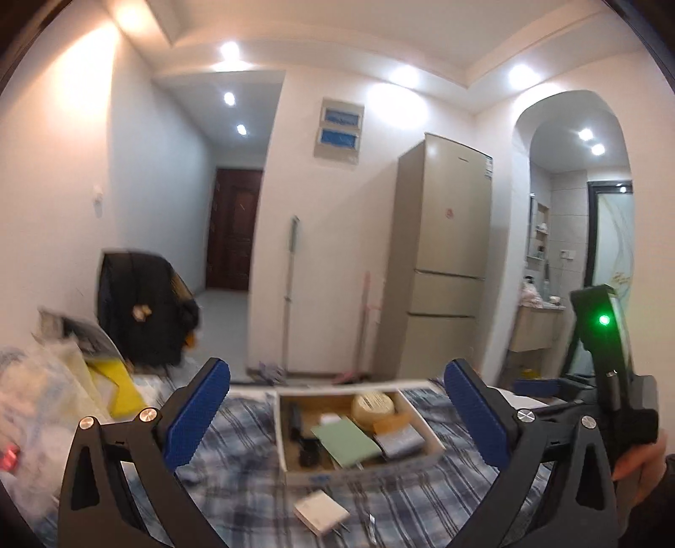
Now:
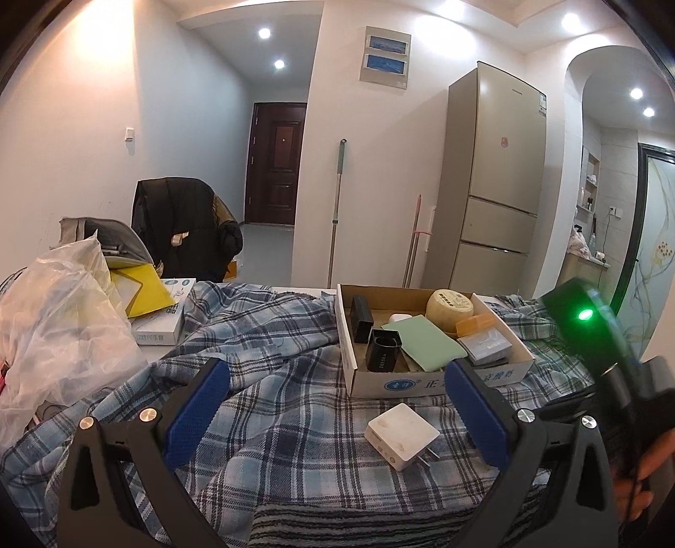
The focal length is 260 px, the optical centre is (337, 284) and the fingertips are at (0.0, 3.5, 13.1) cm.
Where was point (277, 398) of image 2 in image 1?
[232, 487]
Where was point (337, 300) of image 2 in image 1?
[275, 409]
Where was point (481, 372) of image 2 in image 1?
[393, 464]
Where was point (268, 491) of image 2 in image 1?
[230, 547]
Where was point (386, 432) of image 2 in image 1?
[307, 511]
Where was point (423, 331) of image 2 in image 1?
[344, 433]
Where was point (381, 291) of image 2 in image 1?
[312, 398]
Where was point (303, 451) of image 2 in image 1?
[252, 523]
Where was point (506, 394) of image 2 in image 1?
[417, 479]
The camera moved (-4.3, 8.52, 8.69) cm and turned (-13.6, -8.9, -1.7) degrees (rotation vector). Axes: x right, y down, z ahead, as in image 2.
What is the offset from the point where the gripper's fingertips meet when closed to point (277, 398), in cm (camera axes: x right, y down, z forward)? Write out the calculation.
In image 1: (232, 487)
Lens distortion: too large to triangulate
Depth by eye ≈ 21.8 cm
Right of the camera ≈ -5.5 cm
Down from the camera ≈ 10.4 cm
From the fingertips = (right, down, depth) - fingertips = (-5.5, 10.4, 21.8) - (0.0, 3.5, 13.1) = (-5.5, 6.9, 8.7) cm
Between the fingers? no
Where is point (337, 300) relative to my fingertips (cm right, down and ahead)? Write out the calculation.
In image 1: (275, 409)
Lens distortion: too large to triangulate
Depth by eye ≈ 35.0 cm
Right of the camera = (x - centre x) × depth / focal length = (337 - 337) × 35.0 / 260 = 0.0 cm
Down from the camera = (y - centre y) × depth / focal length = (300 - 284) × 35.0 / 260 = 2.2 cm
From the fingertips = (right, down, depth) - fingertips = (0.0, 2.2, 35.0) - (0.0, 3.5, 13.1) = (0.0, -1.3, 21.9) cm
Between the fingers? no
